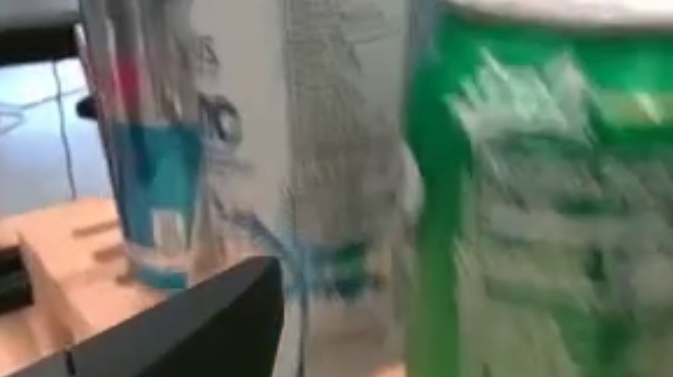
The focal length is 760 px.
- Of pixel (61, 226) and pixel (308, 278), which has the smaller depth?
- Pixel (308, 278)
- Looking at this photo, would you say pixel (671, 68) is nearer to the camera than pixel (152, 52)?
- Yes
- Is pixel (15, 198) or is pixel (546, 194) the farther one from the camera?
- Pixel (15, 198)
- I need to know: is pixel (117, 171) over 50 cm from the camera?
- No
